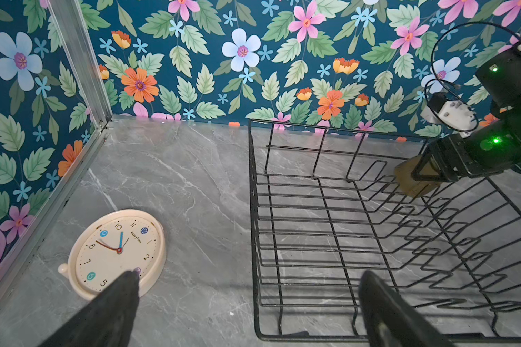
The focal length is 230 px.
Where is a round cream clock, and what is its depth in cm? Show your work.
Pixel: (119, 245)
Edge pixels: (88, 227), (149, 288)
Size in pixels = √((149 - 88)² + (288 - 227)²) = 86 px
True size ≈ 12.9 cm
Depth = focal length × true size / size in pixels = 230 × 12.9 / 86 = 34.5 cm
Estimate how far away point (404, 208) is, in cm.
48.7
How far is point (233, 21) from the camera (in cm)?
49.2
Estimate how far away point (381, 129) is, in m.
0.678
